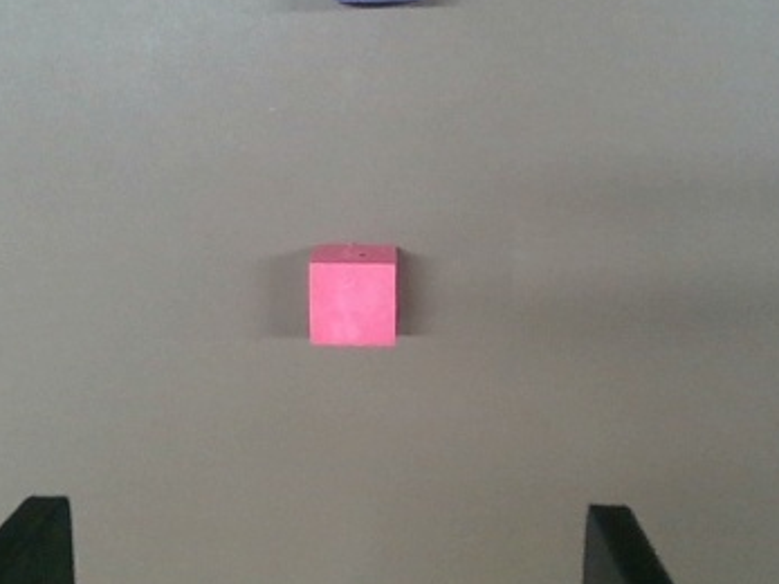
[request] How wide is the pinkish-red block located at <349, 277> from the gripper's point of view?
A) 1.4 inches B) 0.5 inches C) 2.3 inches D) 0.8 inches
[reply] C) 2.3 inches
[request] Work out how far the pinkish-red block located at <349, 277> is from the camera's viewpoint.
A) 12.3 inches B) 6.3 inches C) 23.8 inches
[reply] C) 23.8 inches
